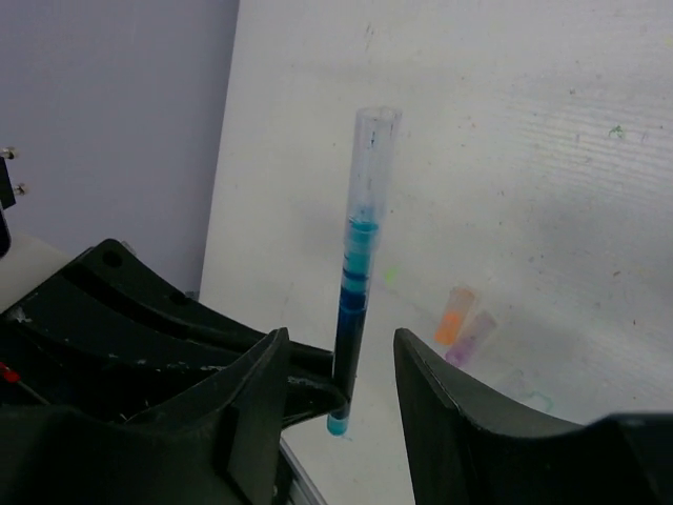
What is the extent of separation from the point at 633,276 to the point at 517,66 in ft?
0.438

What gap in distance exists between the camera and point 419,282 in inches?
11.88

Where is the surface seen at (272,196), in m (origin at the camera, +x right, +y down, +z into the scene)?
(-0.083, -0.072, 0.475)

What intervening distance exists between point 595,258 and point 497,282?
5.7 centimetres

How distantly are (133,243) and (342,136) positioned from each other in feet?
1.391

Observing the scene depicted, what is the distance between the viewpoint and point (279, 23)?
0.462 m

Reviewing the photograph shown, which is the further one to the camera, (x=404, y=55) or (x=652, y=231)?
(x=404, y=55)

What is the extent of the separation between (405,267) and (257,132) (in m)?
0.295

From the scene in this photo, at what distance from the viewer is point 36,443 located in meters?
0.033

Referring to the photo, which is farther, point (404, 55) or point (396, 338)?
point (404, 55)

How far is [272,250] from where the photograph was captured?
1.564 feet

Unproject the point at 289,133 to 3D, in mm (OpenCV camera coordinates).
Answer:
(-59, -136, 445)

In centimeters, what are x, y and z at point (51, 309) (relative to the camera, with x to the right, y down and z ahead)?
(-10.6, 1.8, 14.7)

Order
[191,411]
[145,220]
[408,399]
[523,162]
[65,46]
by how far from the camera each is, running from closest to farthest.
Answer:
[191,411] → [408,399] → [523,162] → [65,46] → [145,220]

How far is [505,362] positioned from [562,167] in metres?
0.116

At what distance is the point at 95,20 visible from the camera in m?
0.502

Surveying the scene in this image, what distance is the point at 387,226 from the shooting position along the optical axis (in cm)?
32.7

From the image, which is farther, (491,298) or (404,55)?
(404,55)

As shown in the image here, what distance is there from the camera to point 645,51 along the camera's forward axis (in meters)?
0.190

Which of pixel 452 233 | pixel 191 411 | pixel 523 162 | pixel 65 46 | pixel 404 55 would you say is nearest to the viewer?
pixel 191 411

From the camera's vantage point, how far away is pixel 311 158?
41.1 cm

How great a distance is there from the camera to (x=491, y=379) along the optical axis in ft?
0.837

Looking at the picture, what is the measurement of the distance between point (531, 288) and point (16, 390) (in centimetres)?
24.2
